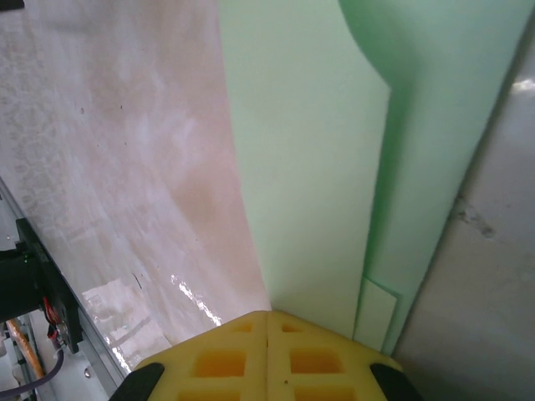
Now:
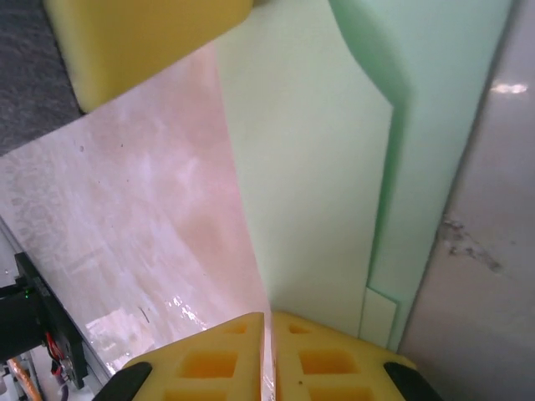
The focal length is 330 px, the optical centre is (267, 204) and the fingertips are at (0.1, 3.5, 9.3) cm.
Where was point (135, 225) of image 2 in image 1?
[131, 190]
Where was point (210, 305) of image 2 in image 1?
[200, 271]
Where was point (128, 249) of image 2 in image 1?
[124, 214]
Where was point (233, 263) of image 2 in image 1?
[225, 228]
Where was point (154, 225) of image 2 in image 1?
[150, 189]
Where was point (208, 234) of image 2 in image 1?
[202, 198]
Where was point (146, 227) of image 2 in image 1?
[142, 192]
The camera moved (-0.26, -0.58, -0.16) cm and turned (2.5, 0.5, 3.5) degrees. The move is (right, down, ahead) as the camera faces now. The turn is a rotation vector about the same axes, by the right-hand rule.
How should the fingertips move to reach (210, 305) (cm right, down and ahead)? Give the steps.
In image 1: (200, 271)
Lens distortion: small
With the camera's turn undone = (200, 271) rotated by (-2.5, -0.5, -3.5) degrees = (201, 290)
Shift in y = 290 - 305 = -15 px
Pixels from centre = 290 - 204 = 86 px
Depth = (focal length · move down - pixels from centre · move ahead) / shift = (330 · (-0.58) - 86 · (-0.16)) / (-15) = (-191.4 - (-13.76)) / (-15) = -177.64 / (-15) = 11.8 cm
Right of the camera = (x - centre x) · depth / focal length = (210 - 267) · 11.8 / 330 = -2.0 cm
Down from the camera = (y - centre y) · depth / focal length = (305 - 204) · 11.8 / 330 = 3.6 cm
Offset = (right, down, depth) - fingertips = (-2.0, 3.6, 11.8) - (0.1, 3.5, 9.3) = (-2.1, 0.1, 2.5) cm
If I closed now, would that point be between the fingertips? no
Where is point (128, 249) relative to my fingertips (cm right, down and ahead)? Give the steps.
In image 1: (124, 214)
Lens distortion: small
With the camera's turn undone = (124, 214) rotated by (-2.5, -0.5, -3.5) degrees = (121, 237)
Shift in y = 237 - 249 = -12 px
Pixels from centre = 237 - 204 = 33 px
Depth = (focal length · move down - pixels from centre · move ahead) / shift = (330 · (-0.58) - 33 · (-0.16)) / (-12) = (-191.4 - (-5.28)) / (-12) = -186.12 / (-12) = 15.5 cm
Right of the camera = (x - centre x) · depth / focal length = (128 - 267) · 15.5 / 330 = -6.5 cm
Down from the camera = (y - centre y) · depth / focal length = (249 - 204) · 15.5 / 330 = 2.1 cm
Offset = (right, down, depth) - fingertips = (-6.5, 2.1, 15.5) - (0.1, 3.5, 9.3) = (-6.6, -1.4, 6.2) cm
If I closed now, would that point be between the fingertips? no
